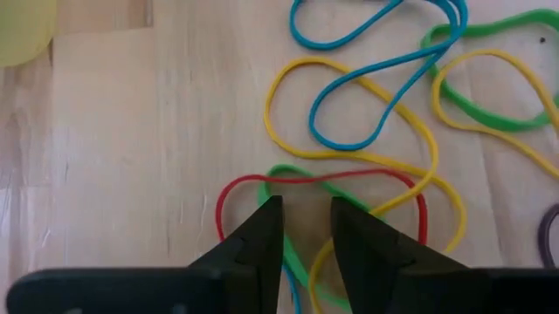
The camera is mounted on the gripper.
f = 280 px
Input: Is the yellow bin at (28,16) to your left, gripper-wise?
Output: yes
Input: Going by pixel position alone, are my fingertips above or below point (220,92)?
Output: below
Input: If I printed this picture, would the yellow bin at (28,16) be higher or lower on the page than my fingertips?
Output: higher
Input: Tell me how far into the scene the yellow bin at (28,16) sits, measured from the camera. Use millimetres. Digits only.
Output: 108
